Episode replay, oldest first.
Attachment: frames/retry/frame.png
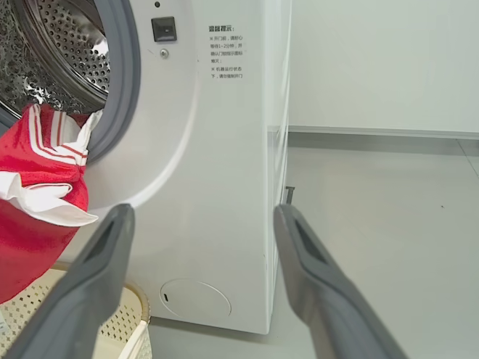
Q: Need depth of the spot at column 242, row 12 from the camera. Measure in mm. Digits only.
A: 253
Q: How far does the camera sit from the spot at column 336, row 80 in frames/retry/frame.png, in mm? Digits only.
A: 811
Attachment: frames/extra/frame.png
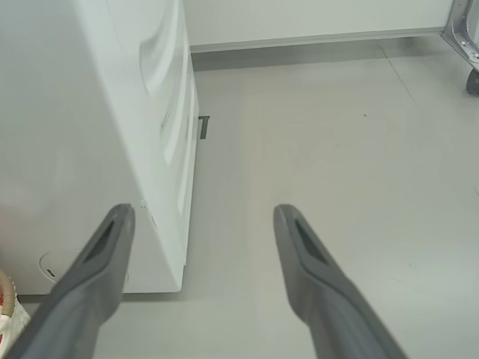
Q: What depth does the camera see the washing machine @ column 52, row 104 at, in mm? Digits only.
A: 211
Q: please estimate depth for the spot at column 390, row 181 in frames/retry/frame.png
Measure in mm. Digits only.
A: 789
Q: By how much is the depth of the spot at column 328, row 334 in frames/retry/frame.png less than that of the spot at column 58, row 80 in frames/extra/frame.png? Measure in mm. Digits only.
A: 130
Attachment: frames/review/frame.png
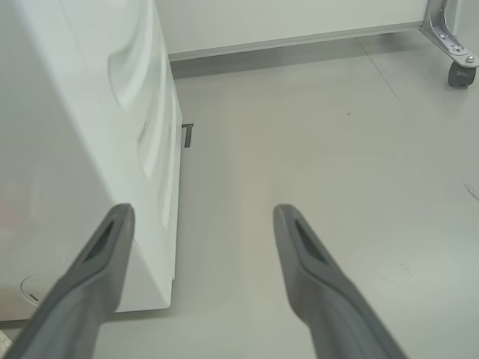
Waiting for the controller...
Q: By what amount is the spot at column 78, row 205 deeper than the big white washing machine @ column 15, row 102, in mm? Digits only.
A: 58
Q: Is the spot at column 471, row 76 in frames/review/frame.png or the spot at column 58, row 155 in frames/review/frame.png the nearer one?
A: spot at column 58, row 155 in frames/review/frame.png
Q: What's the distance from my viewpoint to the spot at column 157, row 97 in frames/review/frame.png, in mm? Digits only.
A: 468
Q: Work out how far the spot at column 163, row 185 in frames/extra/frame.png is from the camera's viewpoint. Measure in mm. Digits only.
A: 338
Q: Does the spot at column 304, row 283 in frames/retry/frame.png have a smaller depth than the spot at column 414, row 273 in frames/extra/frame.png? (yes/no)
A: yes
